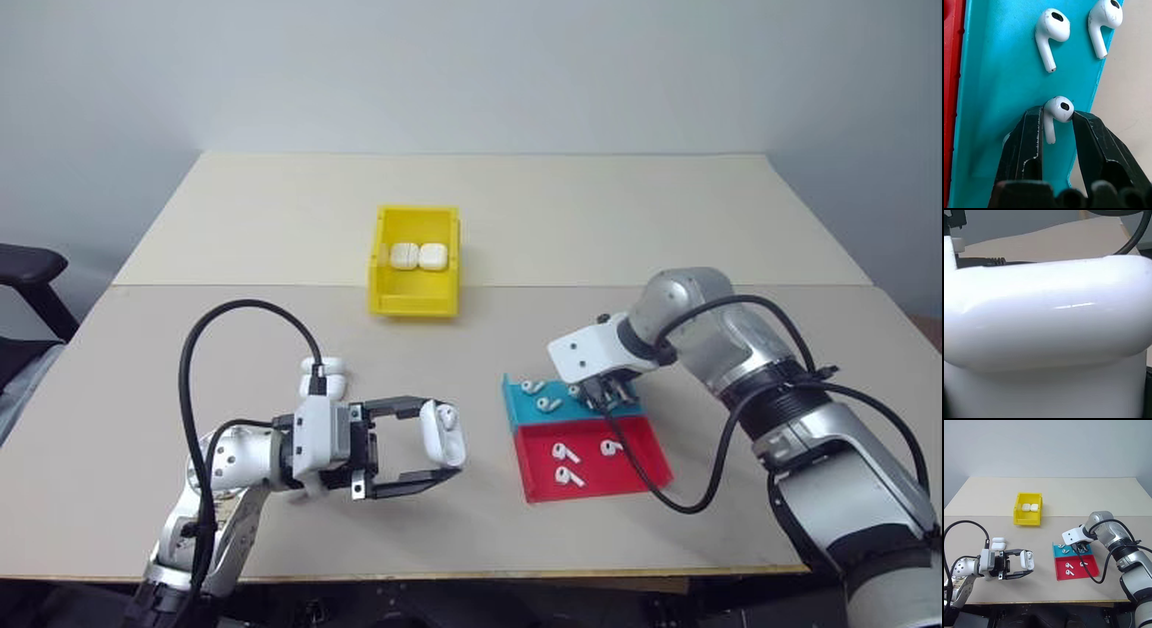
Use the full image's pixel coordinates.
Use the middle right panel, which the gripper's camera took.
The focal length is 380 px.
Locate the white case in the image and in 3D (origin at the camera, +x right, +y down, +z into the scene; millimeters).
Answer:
[1046, 356], at (0, 9, 75)

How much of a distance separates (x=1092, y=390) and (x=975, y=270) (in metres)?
0.037

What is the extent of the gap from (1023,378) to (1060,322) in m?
0.018

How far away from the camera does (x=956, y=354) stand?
0.237 ft

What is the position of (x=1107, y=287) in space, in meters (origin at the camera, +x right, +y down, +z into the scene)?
(0.011, -0.005, 0.074)

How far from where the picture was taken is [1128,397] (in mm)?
87

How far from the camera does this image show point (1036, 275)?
76 millimetres

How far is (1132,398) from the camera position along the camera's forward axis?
8.7cm

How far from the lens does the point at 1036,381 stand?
84mm

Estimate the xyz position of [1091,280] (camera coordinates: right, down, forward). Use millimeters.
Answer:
(8, -6, 75)

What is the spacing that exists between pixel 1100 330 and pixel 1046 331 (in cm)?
1.1

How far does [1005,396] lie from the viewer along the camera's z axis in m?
0.084

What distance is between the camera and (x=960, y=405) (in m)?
0.085

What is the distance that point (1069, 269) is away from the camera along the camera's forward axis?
7.7 cm
